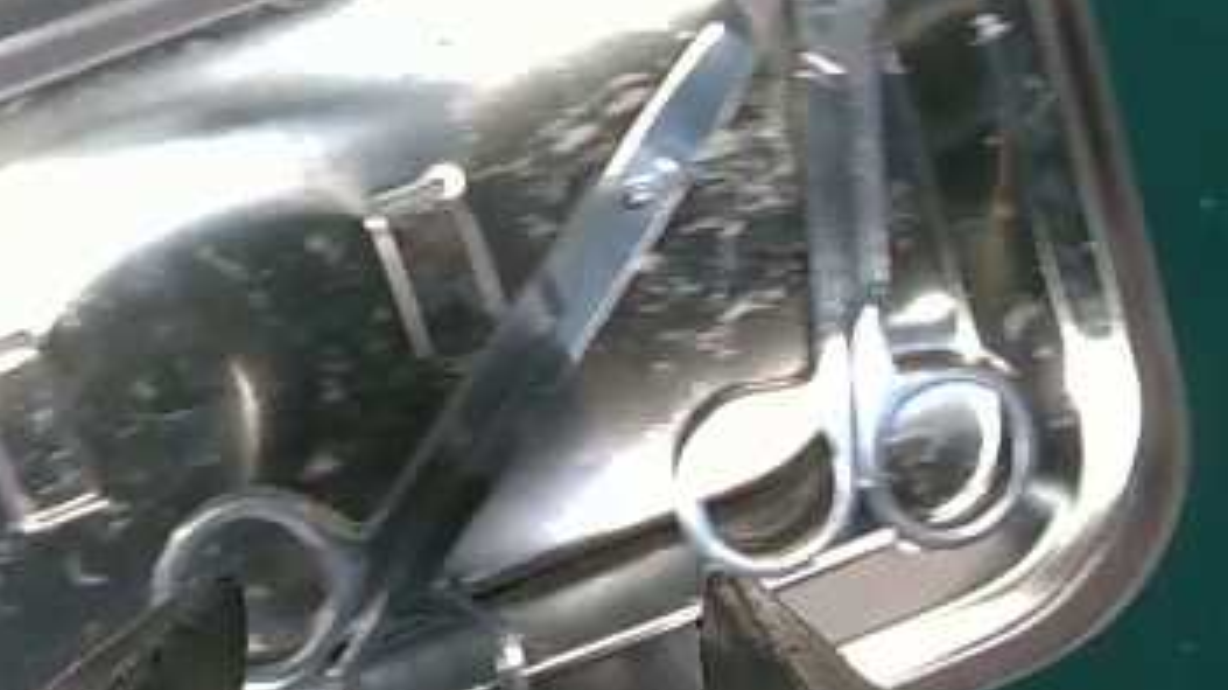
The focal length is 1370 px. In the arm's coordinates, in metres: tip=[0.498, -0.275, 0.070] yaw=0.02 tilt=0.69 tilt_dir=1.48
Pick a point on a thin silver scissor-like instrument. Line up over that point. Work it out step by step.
Thin silver scissor-like instrument: at (865, 390)
Spot straight below the gripper: (458, 488)
Offset right in the image ≈ 0.058 m
Offset up in the image ≈ 0.013 m
Image right, in the arm's axes = (cos(yaw), sin(yaw)) = (cos(0.02), sin(0.02)) = (1.000, 0.020)
Image up, in the arm's axes = (-sin(yaw), cos(yaw)) = (-0.020, 1.000)
Move = offset right * image right + offset up * image up = 0.058 * (1.000, 0.020) + 0.013 * (-0.020, 1.000) = (0.058, 0.014) m
New position = tip + move = (0.498, -0.275) + (0.058, 0.014) = (0.556, -0.261) m
Length of the move = sqrt(0.058^2 + 0.014^2) = 0.060 m
Lined up before the move (within 0.02 m)? 0.060 >= 0.02, so no
